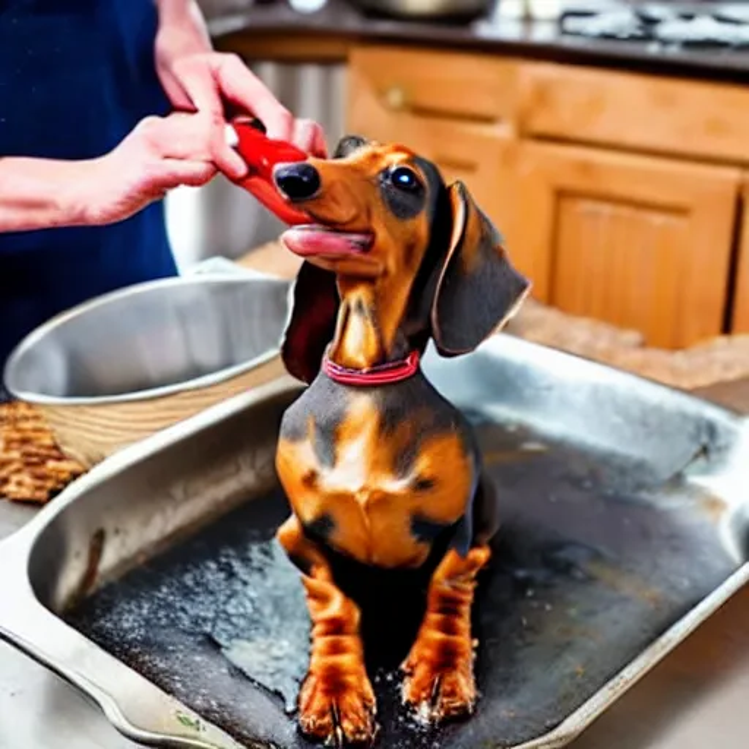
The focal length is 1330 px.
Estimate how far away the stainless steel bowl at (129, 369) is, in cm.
98.4
